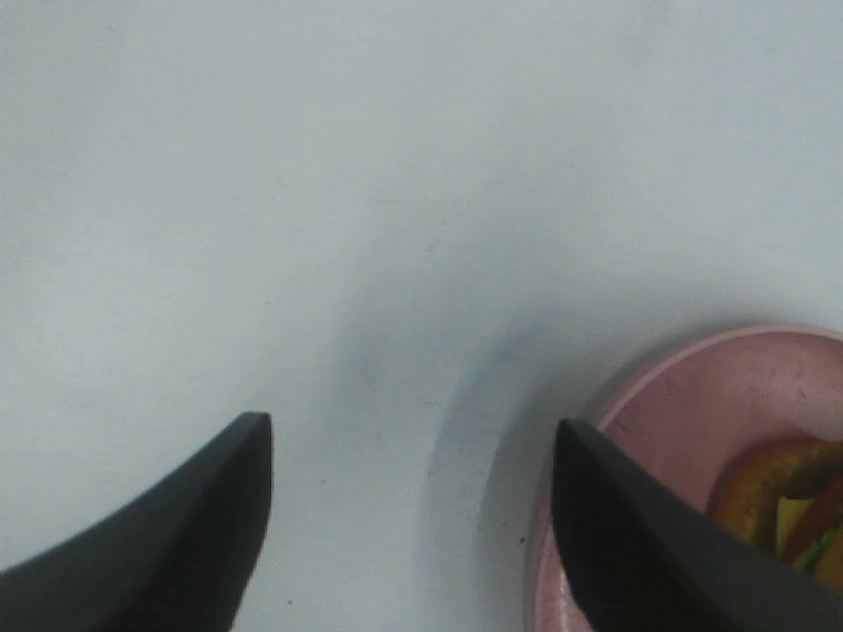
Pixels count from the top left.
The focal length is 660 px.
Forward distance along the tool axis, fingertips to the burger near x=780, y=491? 0.107 m.
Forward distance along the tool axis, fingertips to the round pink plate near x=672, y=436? 0.121 m.
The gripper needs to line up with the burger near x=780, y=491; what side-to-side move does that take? Right: 0.139 m.
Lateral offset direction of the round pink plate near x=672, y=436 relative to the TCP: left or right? Right.
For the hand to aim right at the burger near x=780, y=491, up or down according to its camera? Down.
